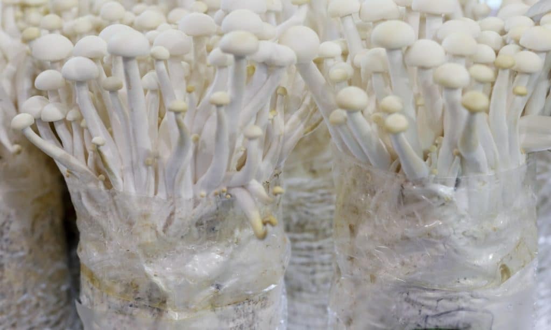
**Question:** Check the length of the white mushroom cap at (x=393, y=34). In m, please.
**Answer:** 0.023 m

